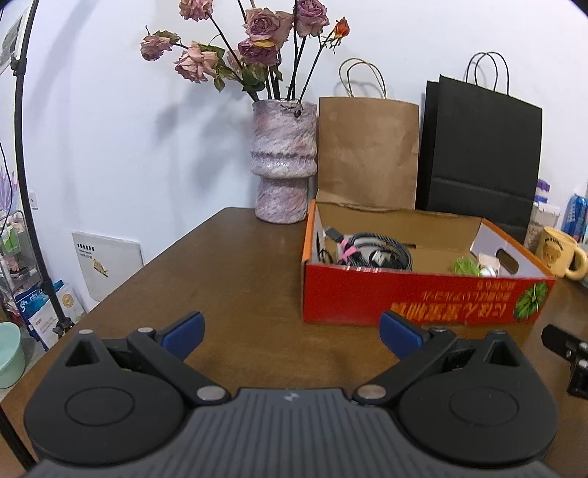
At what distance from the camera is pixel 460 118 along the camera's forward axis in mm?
390

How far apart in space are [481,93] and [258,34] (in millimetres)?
404

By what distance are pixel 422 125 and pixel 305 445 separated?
60.6cm

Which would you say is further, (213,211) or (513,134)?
(213,211)

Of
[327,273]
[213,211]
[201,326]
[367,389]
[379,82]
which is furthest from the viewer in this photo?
[213,211]

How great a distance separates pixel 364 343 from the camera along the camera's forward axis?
245mm

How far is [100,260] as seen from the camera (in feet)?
2.813

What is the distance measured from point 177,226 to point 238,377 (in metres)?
0.617

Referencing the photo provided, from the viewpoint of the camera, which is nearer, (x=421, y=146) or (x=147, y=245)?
(x=421, y=146)

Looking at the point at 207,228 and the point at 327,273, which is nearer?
the point at 327,273

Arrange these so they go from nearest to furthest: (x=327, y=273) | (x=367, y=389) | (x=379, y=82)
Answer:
1. (x=367, y=389)
2. (x=327, y=273)
3. (x=379, y=82)

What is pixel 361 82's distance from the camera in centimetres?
49.4

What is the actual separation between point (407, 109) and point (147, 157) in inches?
26.18

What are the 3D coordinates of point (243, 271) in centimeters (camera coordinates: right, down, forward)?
(-6.7, 3.5, 36.5)

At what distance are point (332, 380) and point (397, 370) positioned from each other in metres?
0.155

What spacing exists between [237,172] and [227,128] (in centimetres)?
11.0

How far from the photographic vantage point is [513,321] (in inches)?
9.80

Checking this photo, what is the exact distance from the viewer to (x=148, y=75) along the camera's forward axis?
56.9 centimetres

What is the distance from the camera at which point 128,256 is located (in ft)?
2.661

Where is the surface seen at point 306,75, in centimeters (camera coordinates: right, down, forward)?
(2.9, -36.7, 51.0)

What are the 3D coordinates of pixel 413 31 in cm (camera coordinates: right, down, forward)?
(26.0, -46.4, 41.5)

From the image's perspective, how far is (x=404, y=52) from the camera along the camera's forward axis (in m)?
0.444

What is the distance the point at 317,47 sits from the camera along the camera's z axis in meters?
0.479
